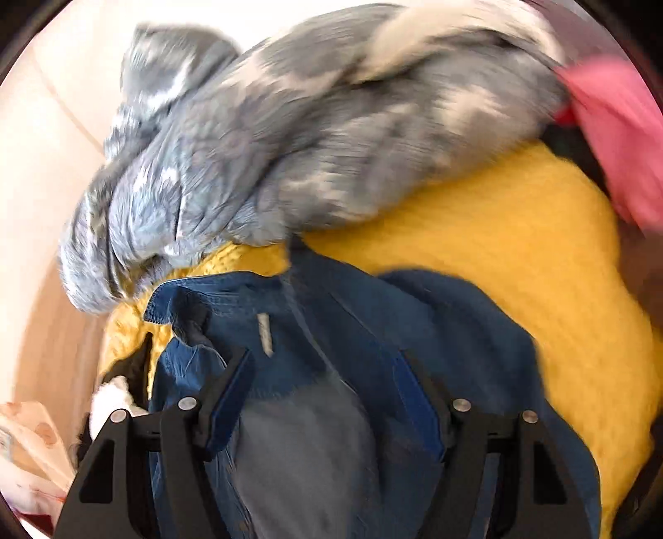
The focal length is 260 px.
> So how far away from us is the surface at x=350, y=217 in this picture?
27.3 cm
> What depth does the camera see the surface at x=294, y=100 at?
22.9 cm
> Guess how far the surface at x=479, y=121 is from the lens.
18.0 cm
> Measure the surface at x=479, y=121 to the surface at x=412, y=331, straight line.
21.7 cm
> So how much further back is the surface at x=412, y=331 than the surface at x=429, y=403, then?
10.8 cm
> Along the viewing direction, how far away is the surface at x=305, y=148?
27.4 cm
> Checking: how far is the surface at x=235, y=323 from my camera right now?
28.6 cm
